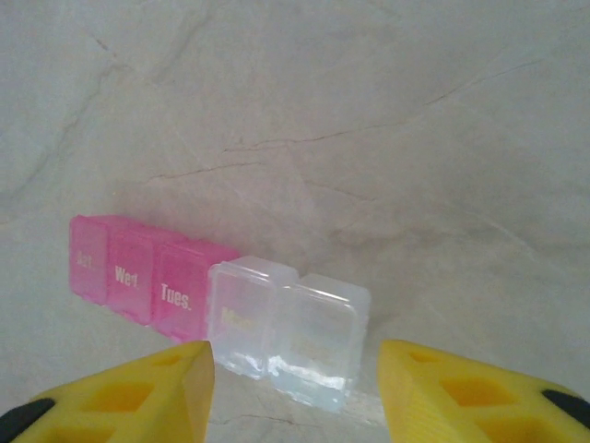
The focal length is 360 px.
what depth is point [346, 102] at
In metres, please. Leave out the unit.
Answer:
0.129
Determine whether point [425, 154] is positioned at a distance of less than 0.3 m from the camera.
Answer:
yes
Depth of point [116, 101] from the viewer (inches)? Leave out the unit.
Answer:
7.1
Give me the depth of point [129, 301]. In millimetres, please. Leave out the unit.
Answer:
157
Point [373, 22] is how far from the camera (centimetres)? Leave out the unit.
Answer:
12.1
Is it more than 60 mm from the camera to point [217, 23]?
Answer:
yes
